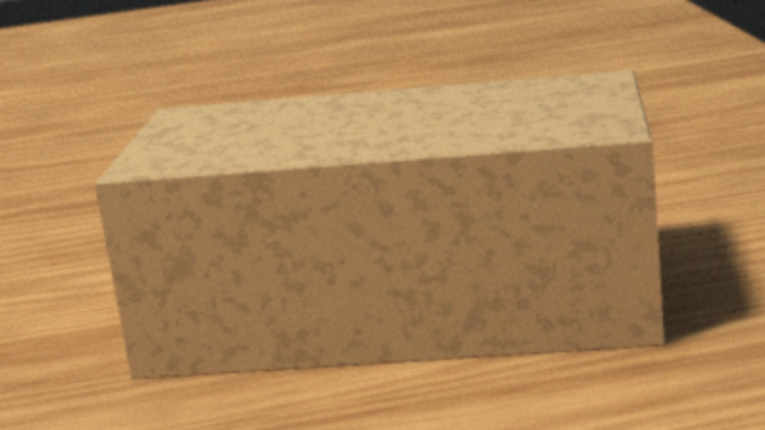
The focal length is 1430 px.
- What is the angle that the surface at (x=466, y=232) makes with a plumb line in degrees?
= 0
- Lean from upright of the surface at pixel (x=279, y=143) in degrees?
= 90
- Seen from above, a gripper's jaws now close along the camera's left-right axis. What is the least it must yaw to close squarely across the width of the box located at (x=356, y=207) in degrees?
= 82
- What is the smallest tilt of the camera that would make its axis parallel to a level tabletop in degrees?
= 20
